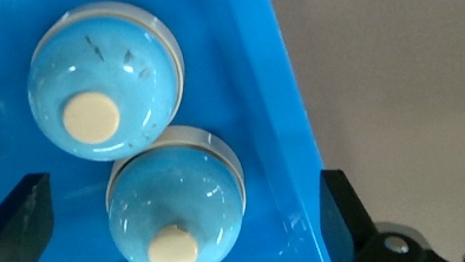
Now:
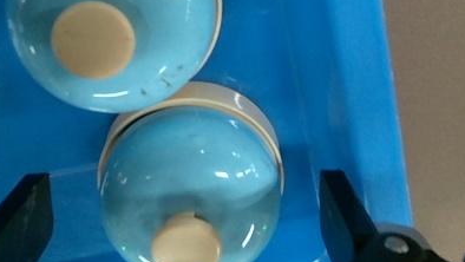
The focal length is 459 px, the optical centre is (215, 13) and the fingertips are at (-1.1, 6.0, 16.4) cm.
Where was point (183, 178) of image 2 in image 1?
[167, 201]
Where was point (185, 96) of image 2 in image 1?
[164, 139]
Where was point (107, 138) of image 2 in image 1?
[110, 175]
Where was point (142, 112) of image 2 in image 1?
[133, 155]
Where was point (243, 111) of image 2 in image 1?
[209, 146]
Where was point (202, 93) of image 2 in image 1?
[177, 135]
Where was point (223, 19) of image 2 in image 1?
[185, 78]
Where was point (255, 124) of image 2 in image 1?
[218, 155]
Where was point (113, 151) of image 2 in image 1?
[116, 184]
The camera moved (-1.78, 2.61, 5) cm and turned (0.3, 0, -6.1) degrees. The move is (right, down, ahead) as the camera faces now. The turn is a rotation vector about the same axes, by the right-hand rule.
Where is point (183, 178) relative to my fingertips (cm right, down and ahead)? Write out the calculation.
In image 1: (167, 201)
Lens distortion: small
Corrected for the turn = (167, 201) rotated by (-0.3, 0, 6.1) degrees = (147, 198)
Shift in x = 147 − 183 = -36 px
Pixels from centre = 147 − 215 = -68 px
Depth = (focal length × move right − pixels from centre × move ahead) / shift = (459 × (-1.78) − (-68) × 5) / (-36) = (-817.02 − (-340)) / (-36) = -477.02 / (-36) = 13.3 cm
Right of the camera = (x − centre x) × depth / focal length = (183 − 215) × 13.3 / 459 = -0.9 cm
Down from the camera = (y − centre y) × depth / focal length = (178 − 13) × 13.3 / 459 = 4.8 cm
From the fingertips = (right, down, depth) − fingertips = (-0.9, 4.8, 13.3) − (-1.1, 6.0, 16.4) = (0.2, -1.2, -3.1) cm
Between the fingers? maybe
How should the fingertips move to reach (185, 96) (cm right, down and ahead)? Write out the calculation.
In image 1: (164, 139)
Lens distortion: small
Corrected for the turn = (164, 139) rotated by (-0.3, 0, 6.1) degrees = (151, 135)
Shift in y = 135 − 96 = 39 px
Pixels from centre = 135 − 13 = 122 px
Depth = (focal length × move down − pixels from centre × move ahead) / shift = (459 × 2.61 − 122 × 5) / 39 = (1197.99 − 610) / 39 = 587.99 / 39 = 15.1 cm
Right of the camera = (x − centre x) × depth / focal length = (185 − 215) × 15.1 / 459 = -1.0 cm
Down from the camera = (y − centre y) × depth / focal length = (96 − 13) × 15.1 / 459 = 2.7 cm
From the fingertips = (right, down, depth) − fingertips = (-1.0, 2.7, 15.1) − (-1.1, 6.0, 16.4) = (0.1, -3.3, -1.3) cm
Between the fingers? no
